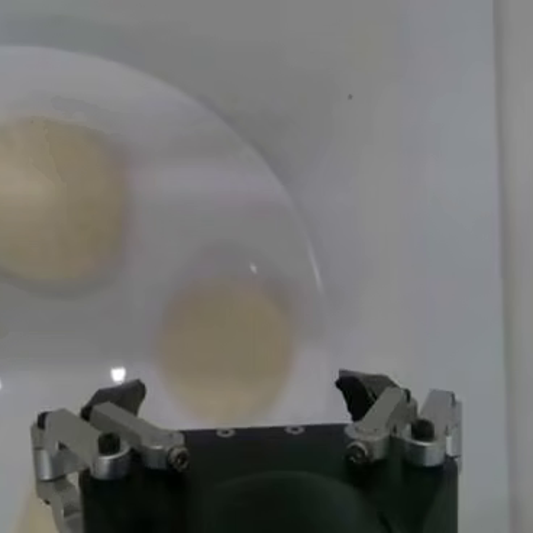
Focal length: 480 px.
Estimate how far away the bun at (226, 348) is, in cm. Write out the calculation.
Physical size ≈ 8.4 cm
Edge pixels: (226, 280), (226, 417)
Size in pixels = 417 - 280 = 137 px
Depth = focal length × physical size / size in pixels = 480 × 8.4 / 137 = 29.4 cm
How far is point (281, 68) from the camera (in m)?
0.323
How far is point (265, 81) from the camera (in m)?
0.318
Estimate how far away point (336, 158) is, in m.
0.340
